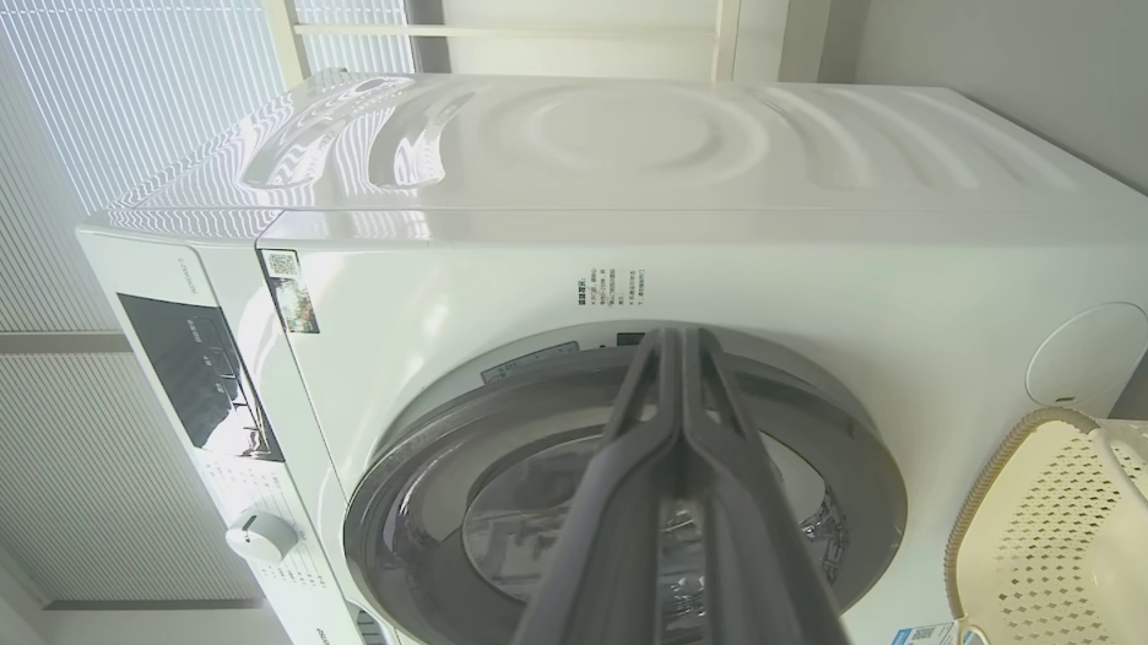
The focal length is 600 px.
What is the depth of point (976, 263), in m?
0.435
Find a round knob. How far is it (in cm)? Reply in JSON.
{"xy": [264, 537], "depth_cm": 52.2}
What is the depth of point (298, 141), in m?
0.535
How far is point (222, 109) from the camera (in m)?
1.331
